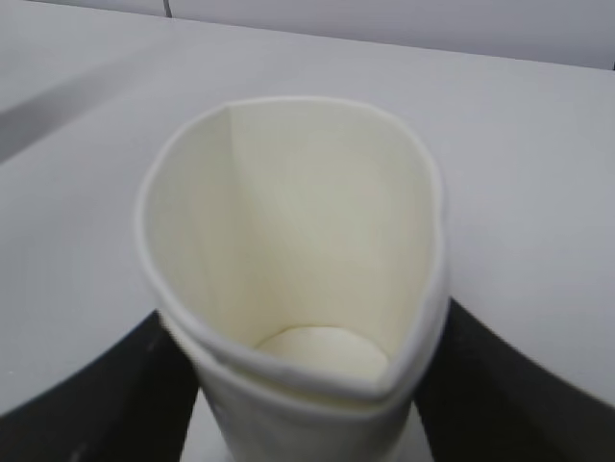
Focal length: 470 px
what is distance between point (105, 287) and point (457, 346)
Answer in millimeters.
approximately 159 millimeters
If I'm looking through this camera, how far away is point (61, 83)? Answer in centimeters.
approximately 37.7 centimeters
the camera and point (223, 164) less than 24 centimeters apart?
yep
